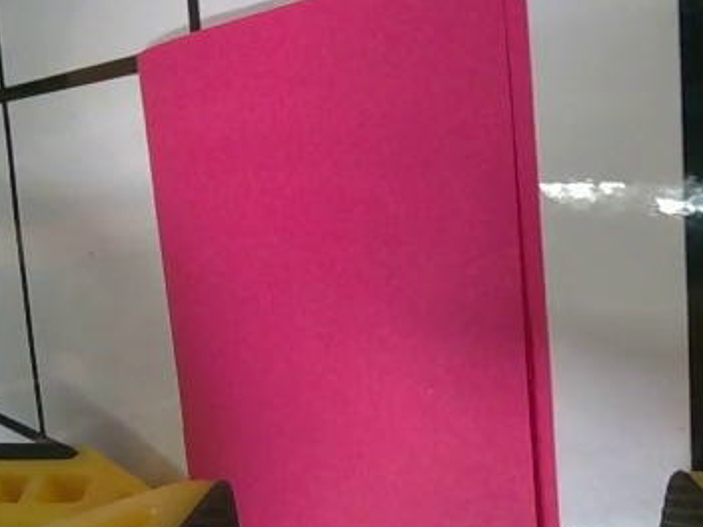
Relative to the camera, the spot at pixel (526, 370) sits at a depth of 0.107 meters.
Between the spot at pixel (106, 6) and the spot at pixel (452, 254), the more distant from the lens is the spot at pixel (106, 6).
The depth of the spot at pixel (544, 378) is 0.106 meters.
